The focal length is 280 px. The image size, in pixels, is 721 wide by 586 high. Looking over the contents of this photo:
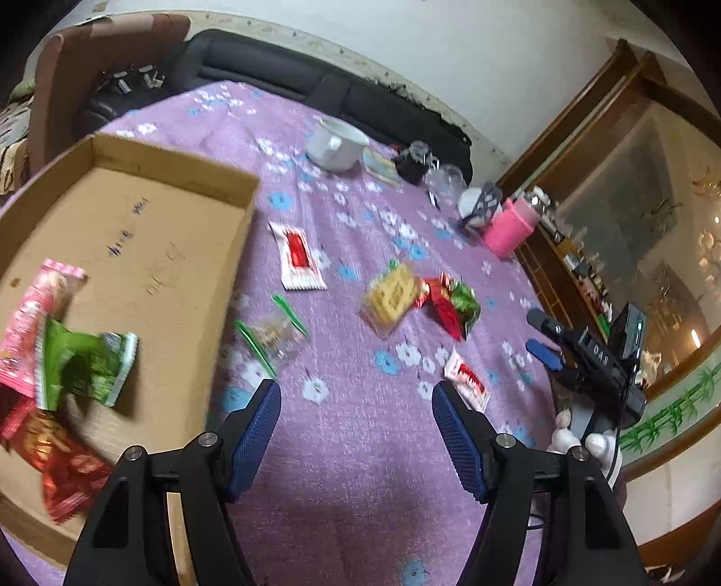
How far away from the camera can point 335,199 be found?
329 mm

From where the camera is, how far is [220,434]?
0.076 metres

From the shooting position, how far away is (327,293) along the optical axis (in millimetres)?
237

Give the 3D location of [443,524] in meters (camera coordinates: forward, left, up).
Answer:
(0.160, -0.068, -0.166)

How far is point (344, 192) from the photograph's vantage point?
1.155 ft

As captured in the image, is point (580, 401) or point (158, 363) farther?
point (580, 401)

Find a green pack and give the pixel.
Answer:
(86, 361)

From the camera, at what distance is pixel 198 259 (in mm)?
182

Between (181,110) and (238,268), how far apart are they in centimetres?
33.9

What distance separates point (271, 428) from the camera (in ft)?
0.327

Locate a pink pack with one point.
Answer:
(32, 307)

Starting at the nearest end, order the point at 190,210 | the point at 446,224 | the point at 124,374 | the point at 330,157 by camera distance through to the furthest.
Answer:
the point at 124,374 → the point at 190,210 → the point at 330,157 → the point at 446,224

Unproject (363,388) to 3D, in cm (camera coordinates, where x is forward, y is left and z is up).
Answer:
(20.3, -0.5, -5.8)

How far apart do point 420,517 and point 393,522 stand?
25mm

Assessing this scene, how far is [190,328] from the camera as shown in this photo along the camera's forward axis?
0.153m

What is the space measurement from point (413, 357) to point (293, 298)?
0.394 feet

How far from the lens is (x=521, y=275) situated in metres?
0.585

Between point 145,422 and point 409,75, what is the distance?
182.3 centimetres

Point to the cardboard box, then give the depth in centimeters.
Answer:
(149, 235), 16.5 centimeters

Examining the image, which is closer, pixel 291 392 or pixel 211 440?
pixel 211 440
